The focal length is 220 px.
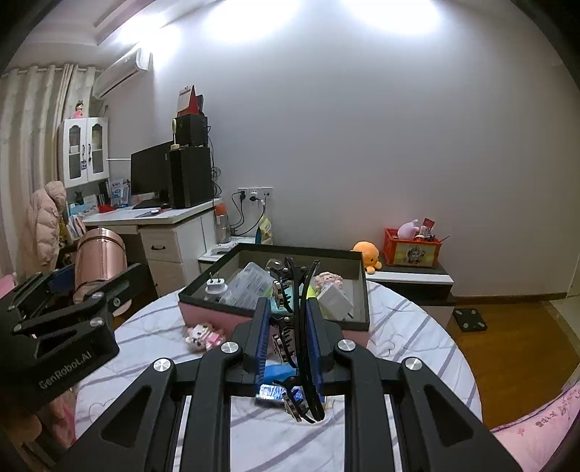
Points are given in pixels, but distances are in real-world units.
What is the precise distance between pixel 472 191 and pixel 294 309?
5.267 ft

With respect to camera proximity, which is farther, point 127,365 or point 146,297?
point 146,297

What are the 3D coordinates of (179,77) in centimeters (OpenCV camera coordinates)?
(-84.4, -136.1, 123.2)

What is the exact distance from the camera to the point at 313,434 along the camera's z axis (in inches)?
6.42

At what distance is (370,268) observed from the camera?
3.632 ft

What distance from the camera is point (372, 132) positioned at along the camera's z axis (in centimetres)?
112.6

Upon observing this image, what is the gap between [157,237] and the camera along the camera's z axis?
108.5cm

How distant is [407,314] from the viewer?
32.5 centimetres

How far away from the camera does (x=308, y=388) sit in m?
0.09

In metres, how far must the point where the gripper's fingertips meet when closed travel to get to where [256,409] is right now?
0.15

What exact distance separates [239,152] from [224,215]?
0.43m

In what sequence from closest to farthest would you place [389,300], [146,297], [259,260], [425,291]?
[389,300] < [259,260] < [425,291] < [146,297]

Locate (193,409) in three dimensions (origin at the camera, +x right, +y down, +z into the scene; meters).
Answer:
(-0.025, 0.044, 0.046)

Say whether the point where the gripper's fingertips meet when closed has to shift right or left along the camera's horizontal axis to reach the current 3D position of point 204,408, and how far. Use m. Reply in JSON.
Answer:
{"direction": "left", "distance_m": 0.023}

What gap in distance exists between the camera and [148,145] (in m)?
1.52

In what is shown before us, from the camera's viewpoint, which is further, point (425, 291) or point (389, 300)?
point (425, 291)

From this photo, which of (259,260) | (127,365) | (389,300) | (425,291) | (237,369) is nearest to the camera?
(237,369)

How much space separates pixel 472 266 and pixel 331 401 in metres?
1.67

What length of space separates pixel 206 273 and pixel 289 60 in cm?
142.2

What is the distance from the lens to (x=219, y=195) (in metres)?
1.51

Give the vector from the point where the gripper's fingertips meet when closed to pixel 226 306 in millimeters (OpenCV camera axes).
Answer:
(-81, 41, 159)

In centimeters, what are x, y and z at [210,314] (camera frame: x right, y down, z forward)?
(-10.8, 9.3, 30.0)

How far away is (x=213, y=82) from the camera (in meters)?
1.21

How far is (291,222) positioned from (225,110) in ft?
2.98

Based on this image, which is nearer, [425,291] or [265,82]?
[425,291]

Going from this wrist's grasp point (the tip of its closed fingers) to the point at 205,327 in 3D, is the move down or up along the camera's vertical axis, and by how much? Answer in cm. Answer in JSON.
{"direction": "down", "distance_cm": 7.6}

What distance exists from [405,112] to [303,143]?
0.68m
